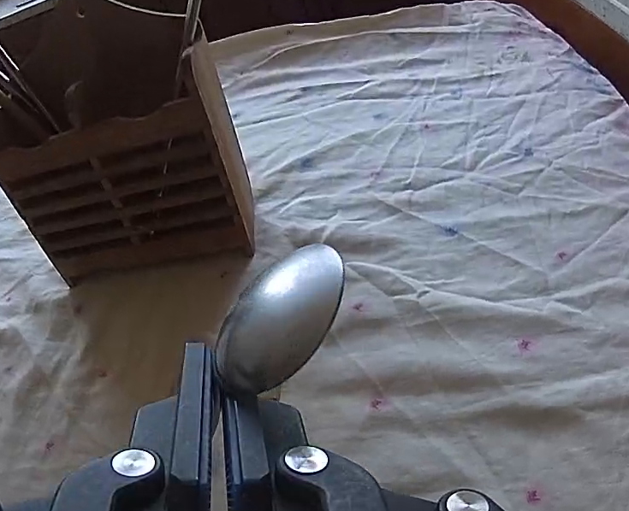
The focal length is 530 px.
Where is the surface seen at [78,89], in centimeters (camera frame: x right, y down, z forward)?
(-13.4, -9.6, 27.1)

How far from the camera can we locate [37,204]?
0.31m

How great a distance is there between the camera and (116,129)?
0.906ft

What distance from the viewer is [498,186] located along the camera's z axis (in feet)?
1.14

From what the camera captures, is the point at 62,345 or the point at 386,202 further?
the point at 386,202

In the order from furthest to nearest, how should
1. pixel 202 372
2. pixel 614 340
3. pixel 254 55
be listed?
pixel 254 55 → pixel 614 340 → pixel 202 372

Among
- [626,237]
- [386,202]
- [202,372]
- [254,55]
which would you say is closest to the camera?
[202,372]

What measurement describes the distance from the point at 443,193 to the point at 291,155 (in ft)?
0.44

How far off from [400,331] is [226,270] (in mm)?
125

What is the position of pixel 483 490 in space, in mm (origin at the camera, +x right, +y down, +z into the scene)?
(78, 102, 207)

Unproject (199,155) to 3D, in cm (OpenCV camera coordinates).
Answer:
(-6.5, -5.8, 29.5)

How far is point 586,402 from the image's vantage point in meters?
0.23

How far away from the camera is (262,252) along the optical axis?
1.140 ft

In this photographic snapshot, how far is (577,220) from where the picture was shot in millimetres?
308

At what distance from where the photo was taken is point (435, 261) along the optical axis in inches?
12.30

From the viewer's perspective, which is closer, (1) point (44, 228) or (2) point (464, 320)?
(2) point (464, 320)

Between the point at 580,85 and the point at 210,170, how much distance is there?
0.34 meters

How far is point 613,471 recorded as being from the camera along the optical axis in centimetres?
19.7

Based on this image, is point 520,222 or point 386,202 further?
point 386,202

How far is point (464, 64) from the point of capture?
0.48 m

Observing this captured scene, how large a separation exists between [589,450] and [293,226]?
9.17 inches

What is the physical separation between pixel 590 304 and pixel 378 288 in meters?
0.12

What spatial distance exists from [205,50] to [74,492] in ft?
0.93
